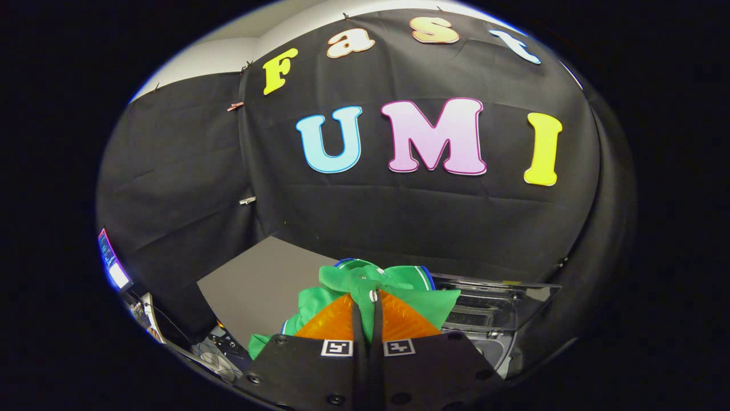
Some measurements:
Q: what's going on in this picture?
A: A fisheye view of a gripper with orange fingertips at some bunched green fabric, in front of a black backdrop with colourful letters on it.
Q: I need to know which is nearer the camera, the point at x=413, y=138 or the point at x=242, y=107.
A: The point at x=413, y=138.
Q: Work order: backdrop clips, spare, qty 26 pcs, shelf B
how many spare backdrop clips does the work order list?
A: 26 pcs
Q: i need the depth for the point at x=507, y=188
A: Approximately 578 mm.
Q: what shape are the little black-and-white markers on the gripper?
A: Roughly square
Q: The spot near x=257, y=285 is how far from the camera?
A: Approximately 375 mm.
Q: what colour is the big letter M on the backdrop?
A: The M is pinkish purple.
